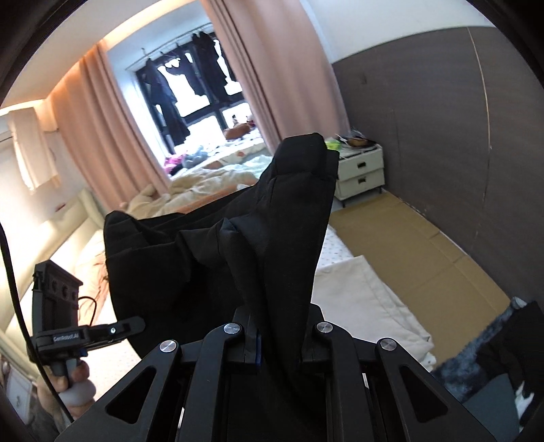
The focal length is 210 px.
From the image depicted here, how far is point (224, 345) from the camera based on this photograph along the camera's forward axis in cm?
6.8

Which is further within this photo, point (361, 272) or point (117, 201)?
point (117, 201)

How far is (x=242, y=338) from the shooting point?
77 mm

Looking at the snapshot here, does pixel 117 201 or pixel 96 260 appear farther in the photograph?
pixel 117 201

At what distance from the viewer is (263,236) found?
100 mm

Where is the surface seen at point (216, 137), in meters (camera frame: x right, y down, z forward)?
(-0.774, -1.272, 2.480)

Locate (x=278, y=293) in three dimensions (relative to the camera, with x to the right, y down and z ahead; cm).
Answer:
(0.1, 2.5, 8.6)

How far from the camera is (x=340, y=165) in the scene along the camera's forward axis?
1393mm

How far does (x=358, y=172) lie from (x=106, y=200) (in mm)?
2408

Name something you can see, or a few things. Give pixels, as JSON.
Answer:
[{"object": "black garment", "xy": [272, 218]}]

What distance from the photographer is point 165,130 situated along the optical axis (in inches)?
89.48

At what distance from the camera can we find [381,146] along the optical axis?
4.548ft

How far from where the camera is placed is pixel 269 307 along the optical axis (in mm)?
86

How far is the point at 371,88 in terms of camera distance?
1.131m

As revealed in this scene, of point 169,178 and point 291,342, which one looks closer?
point 291,342

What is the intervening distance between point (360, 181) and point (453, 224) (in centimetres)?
80.0

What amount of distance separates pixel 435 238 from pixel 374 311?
0.982 metres

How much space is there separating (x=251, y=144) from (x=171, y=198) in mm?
883
